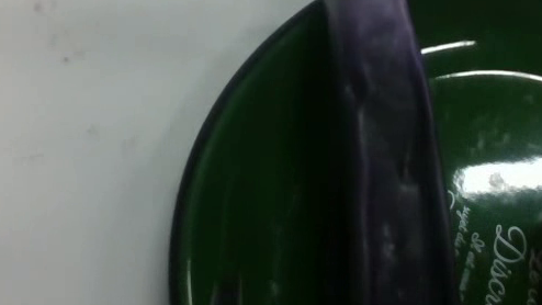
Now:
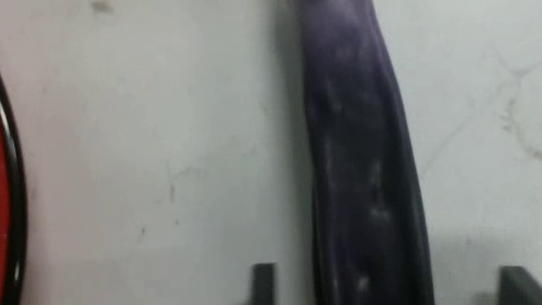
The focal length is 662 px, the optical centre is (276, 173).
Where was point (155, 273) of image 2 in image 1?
out of view
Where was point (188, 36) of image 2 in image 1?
out of view
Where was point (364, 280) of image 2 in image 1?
moved
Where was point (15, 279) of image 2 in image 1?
out of view
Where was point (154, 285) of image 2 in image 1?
out of view
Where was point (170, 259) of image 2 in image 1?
out of view
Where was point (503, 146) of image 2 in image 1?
out of view
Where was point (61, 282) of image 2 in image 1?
out of view
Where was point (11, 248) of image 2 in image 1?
out of view
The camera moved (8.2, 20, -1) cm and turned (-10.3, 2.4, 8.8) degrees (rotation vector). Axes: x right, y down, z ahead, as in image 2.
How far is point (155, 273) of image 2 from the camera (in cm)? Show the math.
Match in image 1: out of view, so can't triangulate
Estimated depth: about 20.9 cm
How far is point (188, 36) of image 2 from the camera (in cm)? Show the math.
Match in image 1: out of view, so can't triangulate
Estimated depth: about 21.9 cm
